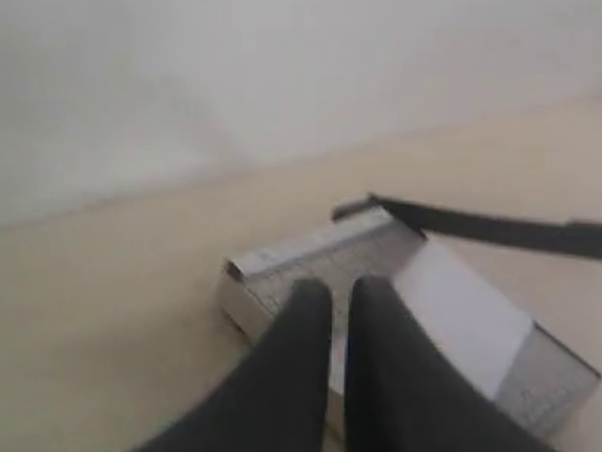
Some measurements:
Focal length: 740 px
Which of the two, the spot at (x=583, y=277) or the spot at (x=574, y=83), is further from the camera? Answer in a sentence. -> Given the spot at (x=583, y=277) and the spot at (x=574, y=83), the farther one from the lens is the spot at (x=574, y=83).
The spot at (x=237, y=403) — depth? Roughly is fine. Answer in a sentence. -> The photo places the spot at (x=237, y=403) at a depth of 8 centimeters.
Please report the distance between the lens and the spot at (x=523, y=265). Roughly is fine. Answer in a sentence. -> The spot at (x=523, y=265) is at a depth of 67 centimeters.
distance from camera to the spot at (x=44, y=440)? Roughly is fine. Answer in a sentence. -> The distance between the lens and the spot at (x=44, y=440) is 43 centimeters.
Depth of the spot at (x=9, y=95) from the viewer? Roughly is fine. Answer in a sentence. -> The spot at (x=9, y=95) lies at roughly 48 centimeters from the camera.
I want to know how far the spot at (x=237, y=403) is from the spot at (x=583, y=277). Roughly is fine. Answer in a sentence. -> The spot at (x=237, y=403) and the spot at (x=583, y=277) are 65 centimeters apart.
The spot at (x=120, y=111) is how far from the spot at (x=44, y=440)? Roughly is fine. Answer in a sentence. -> Between the spot at (x=44, y=440) and the spot at (x=120, y=111), the distance is 23 centimeters.
